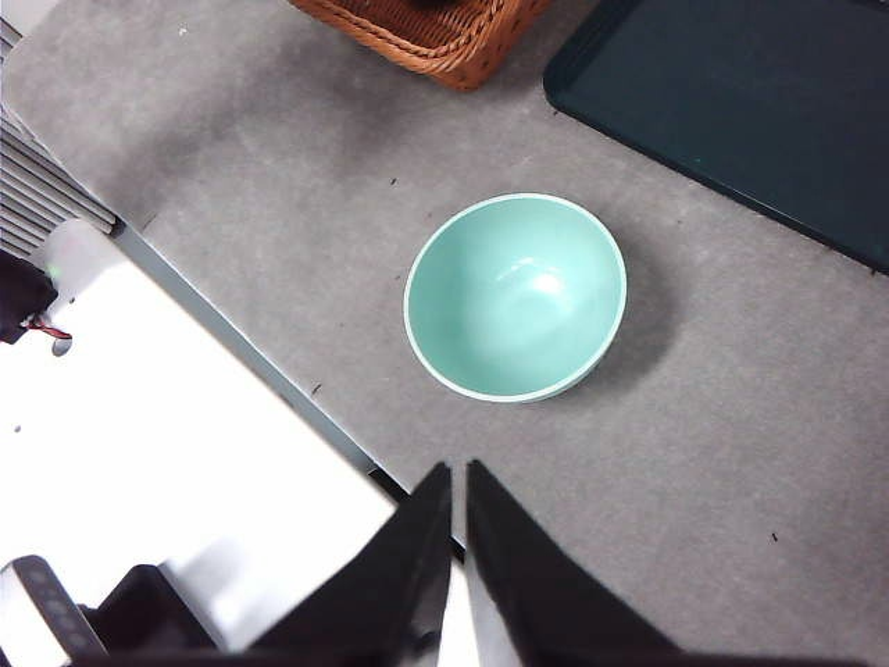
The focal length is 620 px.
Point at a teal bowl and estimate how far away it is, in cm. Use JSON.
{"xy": [518, 296], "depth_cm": 38.2}
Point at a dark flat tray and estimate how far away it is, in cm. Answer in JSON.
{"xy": [756, 96], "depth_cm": 38.4}
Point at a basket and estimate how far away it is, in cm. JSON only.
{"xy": [432, 31], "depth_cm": 47.7}
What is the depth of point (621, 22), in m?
0.434
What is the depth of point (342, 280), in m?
0.432
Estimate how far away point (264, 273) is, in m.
0.453
